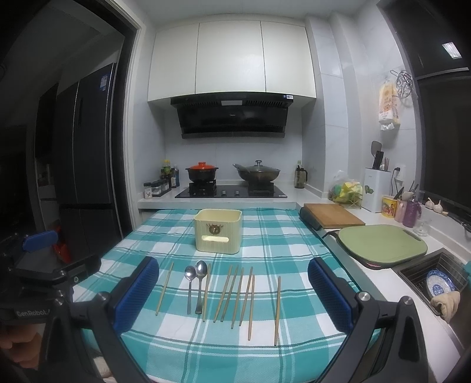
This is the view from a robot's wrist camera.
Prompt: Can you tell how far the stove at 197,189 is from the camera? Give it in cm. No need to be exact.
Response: The range from the camera to the stove at 197,189 is 129cm.

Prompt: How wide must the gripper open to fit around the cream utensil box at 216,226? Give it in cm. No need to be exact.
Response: The width of the cream utensil box at 216,226 is 16cm.

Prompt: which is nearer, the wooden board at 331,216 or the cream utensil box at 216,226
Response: In the comparison between the wooden board at 331,216 and the cream utensil box at 216,226, the closer to the camera is the cream utensil box.

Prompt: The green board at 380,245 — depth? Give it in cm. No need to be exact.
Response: The scene depth at the green board at 380,245 is 45cm.

